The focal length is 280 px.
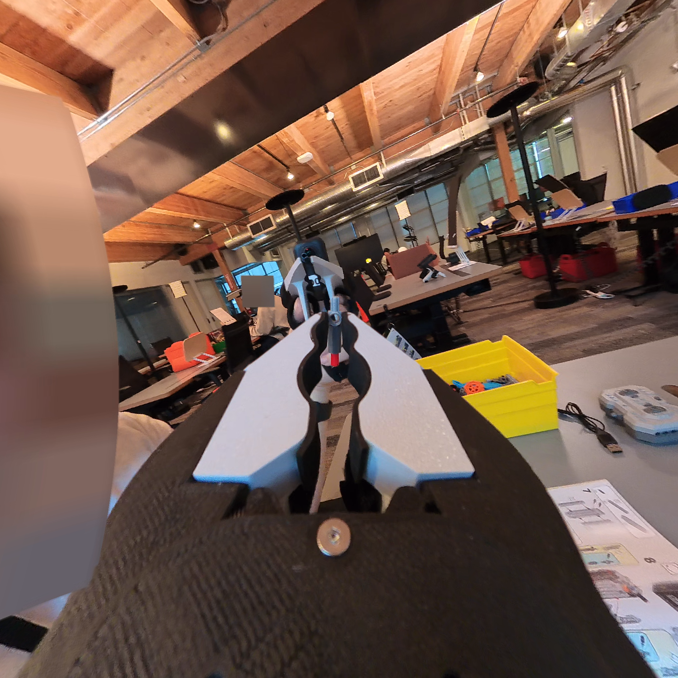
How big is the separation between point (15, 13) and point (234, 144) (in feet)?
4.887

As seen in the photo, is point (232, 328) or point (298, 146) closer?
point (232, 328)

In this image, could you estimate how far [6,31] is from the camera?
6.708 feet

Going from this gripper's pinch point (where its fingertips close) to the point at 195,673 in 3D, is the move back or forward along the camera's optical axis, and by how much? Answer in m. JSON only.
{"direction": "back", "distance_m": 0.116}

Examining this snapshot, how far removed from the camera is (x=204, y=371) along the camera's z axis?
2.504 meters

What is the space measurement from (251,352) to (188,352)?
2.149 ft

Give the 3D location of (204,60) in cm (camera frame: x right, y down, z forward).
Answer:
(-115.3, -237.9, 243.4)

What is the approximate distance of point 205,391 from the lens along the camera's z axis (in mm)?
3436

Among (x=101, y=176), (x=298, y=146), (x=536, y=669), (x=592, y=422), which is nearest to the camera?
(x=536, y=669)

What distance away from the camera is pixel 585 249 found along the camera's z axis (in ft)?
10.698

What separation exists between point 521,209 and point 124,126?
15.566 feet

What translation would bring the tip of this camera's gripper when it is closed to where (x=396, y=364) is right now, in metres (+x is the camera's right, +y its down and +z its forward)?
(0.021, 0.022, -0.056)

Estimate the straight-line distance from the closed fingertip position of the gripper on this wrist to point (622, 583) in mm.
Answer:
356

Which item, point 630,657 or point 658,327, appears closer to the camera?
point 630,657

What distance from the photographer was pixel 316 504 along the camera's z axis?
45.0 cm

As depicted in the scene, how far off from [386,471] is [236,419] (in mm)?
42

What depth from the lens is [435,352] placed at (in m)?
2.275

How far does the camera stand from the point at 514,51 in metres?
4.604

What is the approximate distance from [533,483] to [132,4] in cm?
367.7

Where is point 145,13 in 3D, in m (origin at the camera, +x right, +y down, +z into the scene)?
(-1.528, -2.564, 2.243)

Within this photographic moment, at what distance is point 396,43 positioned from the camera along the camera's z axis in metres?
2.184

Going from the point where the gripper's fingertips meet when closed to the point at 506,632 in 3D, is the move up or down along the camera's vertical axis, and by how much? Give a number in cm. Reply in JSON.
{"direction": "down", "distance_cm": 5.5}

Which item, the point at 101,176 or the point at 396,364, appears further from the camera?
the point at 101,176

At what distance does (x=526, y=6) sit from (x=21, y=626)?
655.2cm

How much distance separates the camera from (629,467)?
0.360 meters

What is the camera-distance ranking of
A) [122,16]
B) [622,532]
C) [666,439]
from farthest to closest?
[122,16], [666,439], [622,532]

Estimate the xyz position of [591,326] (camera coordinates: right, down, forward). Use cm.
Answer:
(194.1, -9.4, 218.5)
